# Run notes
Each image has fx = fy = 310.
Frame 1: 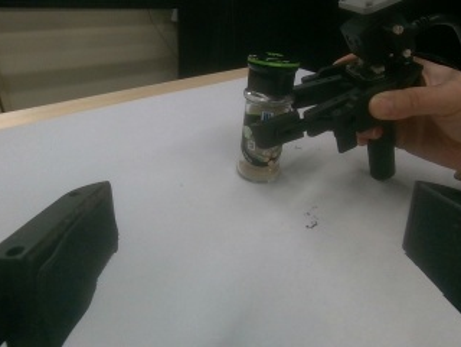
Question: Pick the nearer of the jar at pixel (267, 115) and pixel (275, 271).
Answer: pixel (275, 271)

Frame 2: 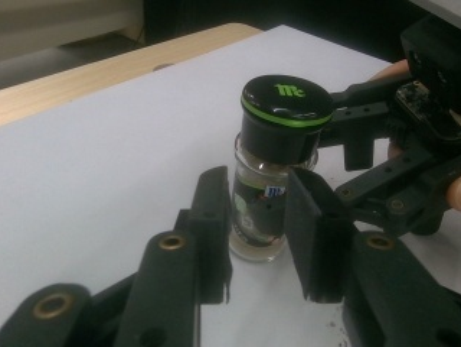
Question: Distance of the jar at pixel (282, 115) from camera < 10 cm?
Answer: no

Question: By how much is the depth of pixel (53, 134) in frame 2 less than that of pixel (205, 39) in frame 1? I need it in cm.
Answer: 99.5

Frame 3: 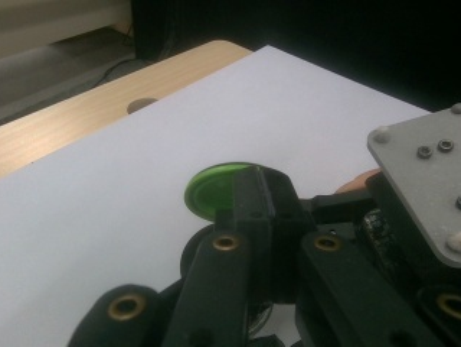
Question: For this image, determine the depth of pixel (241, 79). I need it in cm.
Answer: 43.5

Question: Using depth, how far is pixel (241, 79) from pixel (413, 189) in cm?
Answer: 36.7

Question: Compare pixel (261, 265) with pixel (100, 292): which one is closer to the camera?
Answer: pixel (261, 265)

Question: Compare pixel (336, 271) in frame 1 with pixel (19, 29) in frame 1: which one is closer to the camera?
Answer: pixel (336, 271) in frame 1

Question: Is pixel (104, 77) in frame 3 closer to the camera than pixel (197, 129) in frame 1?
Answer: no

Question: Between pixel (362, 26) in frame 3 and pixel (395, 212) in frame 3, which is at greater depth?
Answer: pixel (362, 26) in frame 3

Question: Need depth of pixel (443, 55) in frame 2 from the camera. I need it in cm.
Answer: 12.3

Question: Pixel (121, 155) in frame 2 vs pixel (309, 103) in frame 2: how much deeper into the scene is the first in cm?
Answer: 12.3

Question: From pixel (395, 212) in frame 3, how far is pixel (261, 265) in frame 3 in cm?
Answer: 6.4

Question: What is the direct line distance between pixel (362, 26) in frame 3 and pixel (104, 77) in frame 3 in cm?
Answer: 135.6

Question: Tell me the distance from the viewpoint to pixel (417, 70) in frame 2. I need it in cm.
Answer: 14.9

